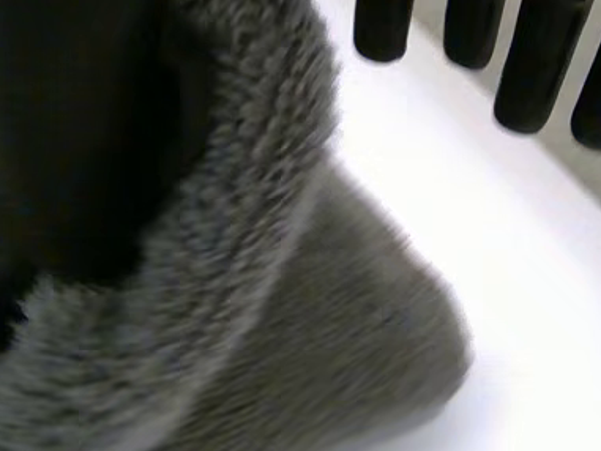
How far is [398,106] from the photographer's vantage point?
0.505m

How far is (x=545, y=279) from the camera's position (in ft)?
1.312

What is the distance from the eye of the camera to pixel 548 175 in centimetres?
58.7

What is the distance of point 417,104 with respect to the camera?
21.10 inches

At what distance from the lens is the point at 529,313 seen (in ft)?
1.166

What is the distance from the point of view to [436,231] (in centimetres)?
37.4

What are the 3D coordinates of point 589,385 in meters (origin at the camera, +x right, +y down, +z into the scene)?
(0.159, 0.089, 0.328)

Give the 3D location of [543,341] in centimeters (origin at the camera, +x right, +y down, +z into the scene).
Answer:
(13.7, 6.6, 33.9)

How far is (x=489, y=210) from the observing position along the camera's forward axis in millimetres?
441

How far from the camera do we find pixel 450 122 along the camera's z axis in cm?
55.0

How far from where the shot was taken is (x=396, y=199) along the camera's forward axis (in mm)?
378
